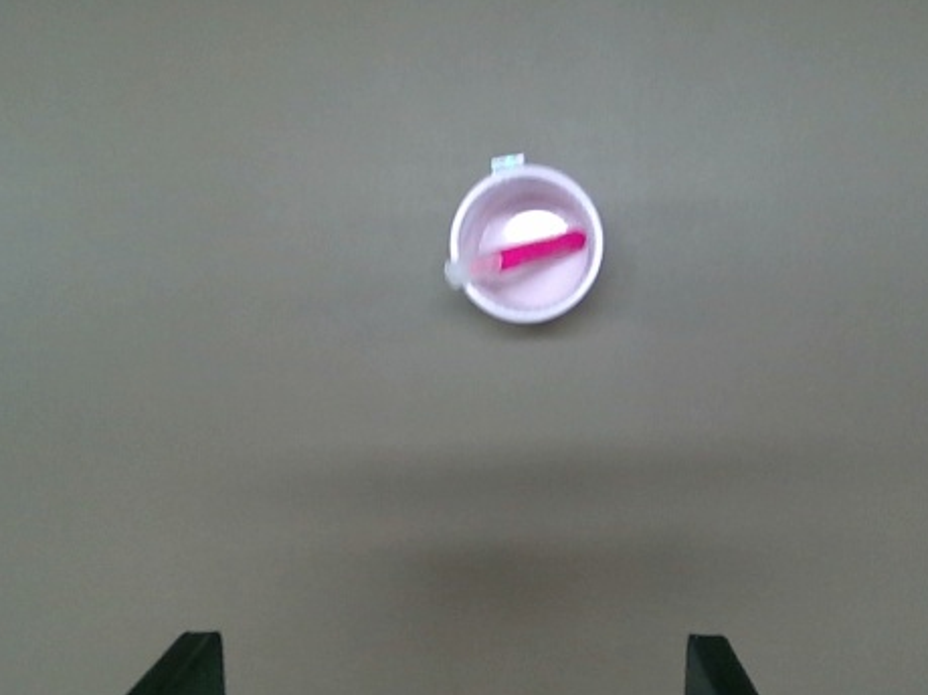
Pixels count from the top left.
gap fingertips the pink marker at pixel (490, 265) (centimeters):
34.4
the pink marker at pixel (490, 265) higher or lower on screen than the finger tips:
higher
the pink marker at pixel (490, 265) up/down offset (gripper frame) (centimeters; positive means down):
-9.0
